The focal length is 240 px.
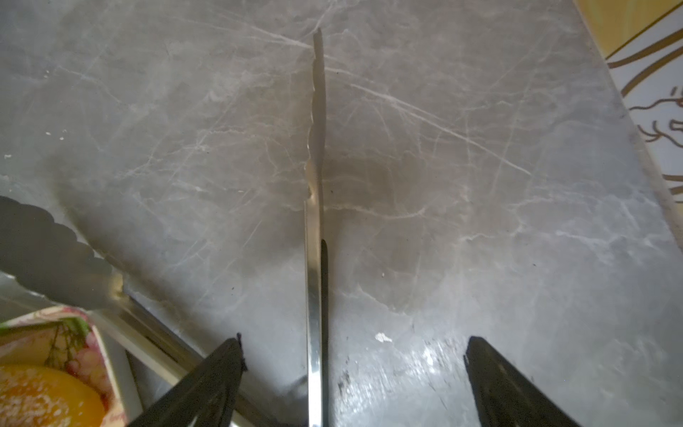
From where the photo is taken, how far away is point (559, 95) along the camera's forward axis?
155 millimetres

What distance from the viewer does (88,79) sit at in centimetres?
15.9

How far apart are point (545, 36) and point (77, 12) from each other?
1.024ft

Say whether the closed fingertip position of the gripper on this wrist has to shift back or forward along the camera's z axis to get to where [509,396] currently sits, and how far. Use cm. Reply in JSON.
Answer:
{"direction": "back", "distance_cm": 2.7}

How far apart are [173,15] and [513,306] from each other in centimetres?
28.2

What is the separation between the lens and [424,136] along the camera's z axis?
0.154 m

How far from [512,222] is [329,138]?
0.125 metres

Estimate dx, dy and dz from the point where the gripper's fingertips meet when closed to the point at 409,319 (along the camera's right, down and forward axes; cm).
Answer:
(3.7, 1.0, 5.3)

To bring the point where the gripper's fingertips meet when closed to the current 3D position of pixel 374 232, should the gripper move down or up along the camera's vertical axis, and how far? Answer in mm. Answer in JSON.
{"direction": "up", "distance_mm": 40}

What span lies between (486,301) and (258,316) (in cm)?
14.2

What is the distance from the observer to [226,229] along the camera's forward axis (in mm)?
153

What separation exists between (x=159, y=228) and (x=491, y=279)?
0.695 ft

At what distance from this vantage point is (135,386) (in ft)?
0.488

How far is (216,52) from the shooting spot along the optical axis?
0.159m

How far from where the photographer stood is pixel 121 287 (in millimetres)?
151

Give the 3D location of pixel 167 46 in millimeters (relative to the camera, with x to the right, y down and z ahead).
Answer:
(-121, -104, 160)

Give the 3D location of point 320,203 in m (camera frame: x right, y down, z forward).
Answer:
(-0.018, -0.007, 0.153)

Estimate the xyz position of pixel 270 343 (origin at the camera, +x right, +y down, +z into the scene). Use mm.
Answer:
(-49, 75, 150)

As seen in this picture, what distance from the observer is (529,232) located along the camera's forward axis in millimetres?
150

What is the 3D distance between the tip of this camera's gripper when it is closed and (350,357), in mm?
62

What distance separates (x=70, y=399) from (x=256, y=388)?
3.85 inches

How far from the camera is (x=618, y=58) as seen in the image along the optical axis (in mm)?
157
